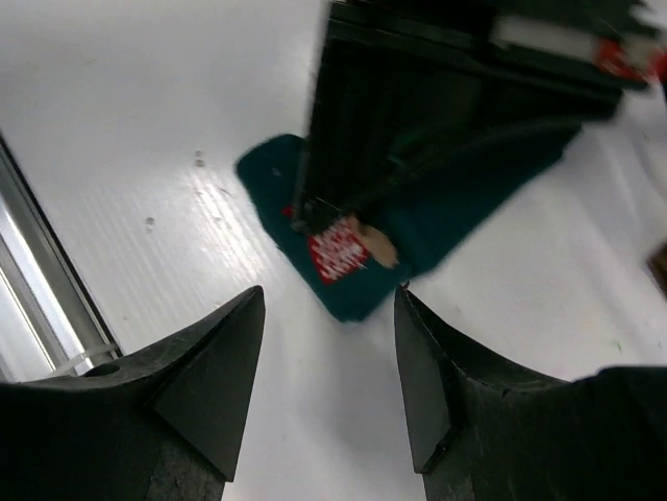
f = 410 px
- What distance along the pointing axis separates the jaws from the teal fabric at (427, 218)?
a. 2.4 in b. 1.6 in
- a.
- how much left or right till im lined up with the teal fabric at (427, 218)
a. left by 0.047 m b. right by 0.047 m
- b.
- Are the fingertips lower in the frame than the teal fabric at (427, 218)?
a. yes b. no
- a.
